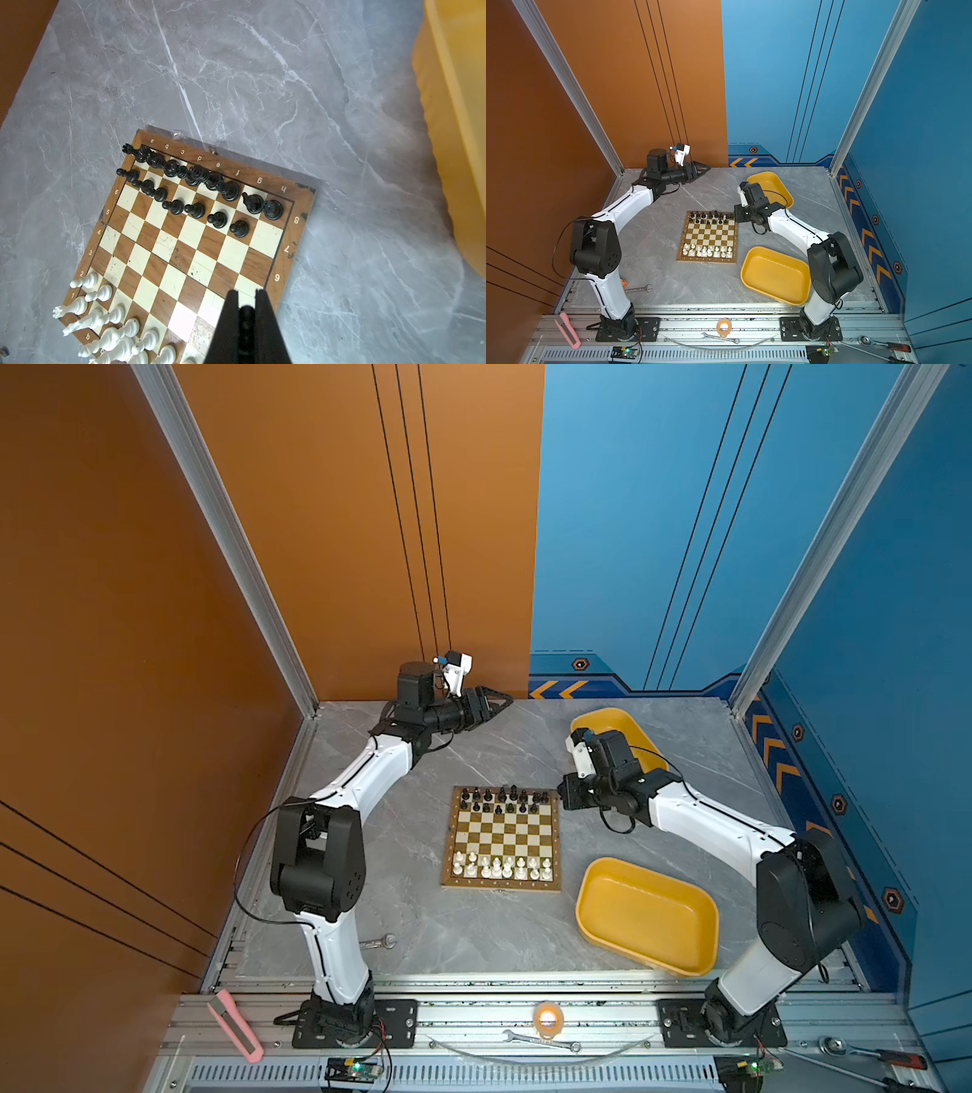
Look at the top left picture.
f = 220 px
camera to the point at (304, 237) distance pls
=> 206 mm
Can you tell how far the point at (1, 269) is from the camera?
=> 349 mm
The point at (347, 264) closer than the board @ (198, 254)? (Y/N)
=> Y
